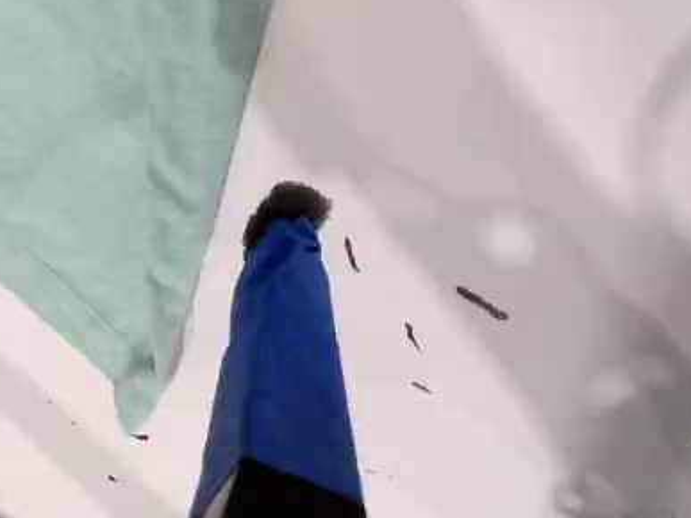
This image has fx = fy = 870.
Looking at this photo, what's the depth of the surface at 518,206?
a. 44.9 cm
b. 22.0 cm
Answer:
b.
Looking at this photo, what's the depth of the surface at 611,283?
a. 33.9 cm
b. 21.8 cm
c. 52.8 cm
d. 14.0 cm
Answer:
b.
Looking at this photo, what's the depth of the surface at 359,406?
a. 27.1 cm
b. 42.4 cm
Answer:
a.
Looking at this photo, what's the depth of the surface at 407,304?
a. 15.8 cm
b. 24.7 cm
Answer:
b.
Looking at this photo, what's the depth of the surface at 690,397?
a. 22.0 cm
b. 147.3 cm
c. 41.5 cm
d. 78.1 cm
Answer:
a.
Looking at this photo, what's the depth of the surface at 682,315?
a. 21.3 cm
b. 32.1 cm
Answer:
a.
